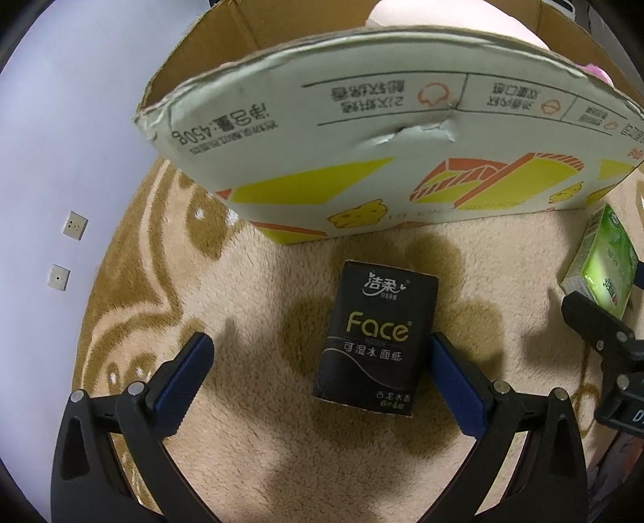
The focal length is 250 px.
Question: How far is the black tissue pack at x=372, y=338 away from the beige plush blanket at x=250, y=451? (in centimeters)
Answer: 10.1 centimetres.

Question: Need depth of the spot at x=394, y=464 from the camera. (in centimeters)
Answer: 9.5 centimetres.

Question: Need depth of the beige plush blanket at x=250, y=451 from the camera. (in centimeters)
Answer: 11.0 centimetres.

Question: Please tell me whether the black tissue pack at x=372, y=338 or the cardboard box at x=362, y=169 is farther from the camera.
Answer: The black tissue pack.

